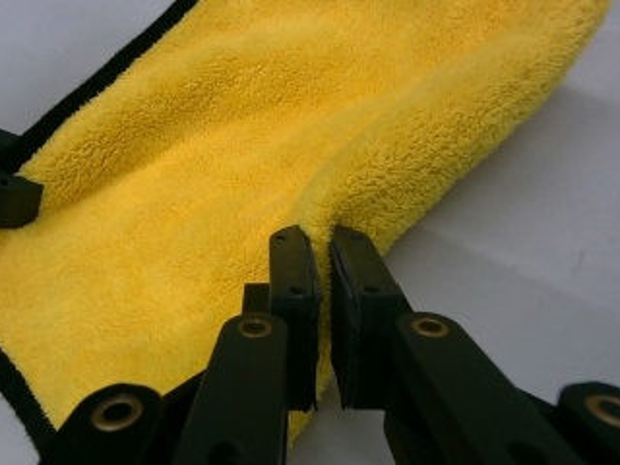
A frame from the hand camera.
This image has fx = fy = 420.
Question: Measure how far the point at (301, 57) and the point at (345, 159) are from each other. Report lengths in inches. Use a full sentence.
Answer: The segment joining the point at (301, 57) and the point at (345, 159) has a length of 2.8 in.

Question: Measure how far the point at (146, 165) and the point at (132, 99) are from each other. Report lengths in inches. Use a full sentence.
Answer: The segment joining the point at (146, 165) and the point at (132, 99) has a length of 1.0 in.

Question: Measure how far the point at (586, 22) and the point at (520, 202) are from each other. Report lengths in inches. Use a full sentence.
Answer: The segment joining the point at (586, 22) and the point at (520, 202) has a length of 2.0 in.

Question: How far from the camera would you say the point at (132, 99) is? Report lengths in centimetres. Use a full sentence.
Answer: From where the picture was taken, the point at (132, 99) is about 15.8 cm away.

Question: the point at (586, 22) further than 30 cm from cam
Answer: No.

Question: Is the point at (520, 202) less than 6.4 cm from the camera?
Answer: No.

